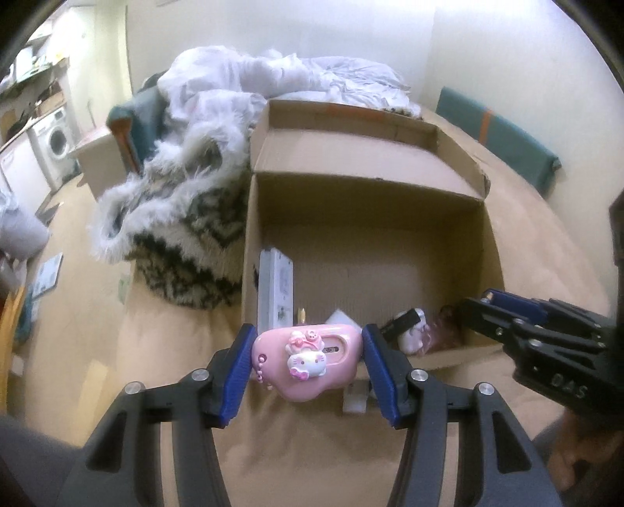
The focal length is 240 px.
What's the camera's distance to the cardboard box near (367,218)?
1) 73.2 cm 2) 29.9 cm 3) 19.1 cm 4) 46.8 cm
2)
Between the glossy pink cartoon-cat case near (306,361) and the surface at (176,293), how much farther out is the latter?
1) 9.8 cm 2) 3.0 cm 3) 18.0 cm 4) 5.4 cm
3)
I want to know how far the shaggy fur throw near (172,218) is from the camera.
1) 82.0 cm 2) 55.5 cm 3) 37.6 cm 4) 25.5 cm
4)
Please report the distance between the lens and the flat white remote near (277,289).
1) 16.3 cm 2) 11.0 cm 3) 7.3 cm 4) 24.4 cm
4)
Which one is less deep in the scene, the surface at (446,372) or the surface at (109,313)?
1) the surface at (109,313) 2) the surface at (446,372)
2)
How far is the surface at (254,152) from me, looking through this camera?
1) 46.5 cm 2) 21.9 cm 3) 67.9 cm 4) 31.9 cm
2)
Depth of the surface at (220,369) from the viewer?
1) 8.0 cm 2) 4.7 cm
1)
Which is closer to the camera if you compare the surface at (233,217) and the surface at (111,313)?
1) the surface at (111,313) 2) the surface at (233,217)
2)
